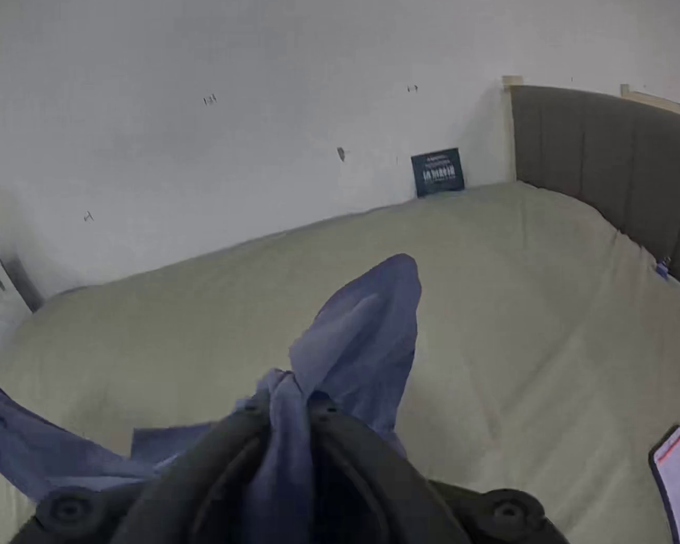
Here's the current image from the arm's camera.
* **the spot at (448, 244) camera range (millimetres):** 637
* **the spot at (457, 124) vs the spot at (368, 247) farther:** spot at (457, 124)
* **depth to the spot at (91, 188) (millimetres):** 794
* **the spot at (263, 66) → the spot at (448, 244) length (millimetres):** 705
* **farther of the spot at (250, 48) and the spot at (442, 471):** spot at (250, 48)
